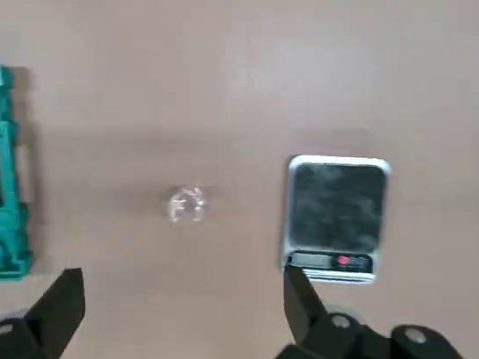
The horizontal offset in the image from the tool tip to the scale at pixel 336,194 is 20.3cm right.
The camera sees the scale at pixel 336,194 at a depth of 50.8cm.
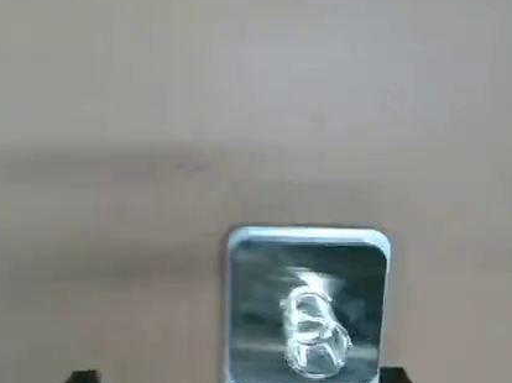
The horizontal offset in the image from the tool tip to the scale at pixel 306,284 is 3.9cm right.
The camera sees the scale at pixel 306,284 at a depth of 42.3cm.
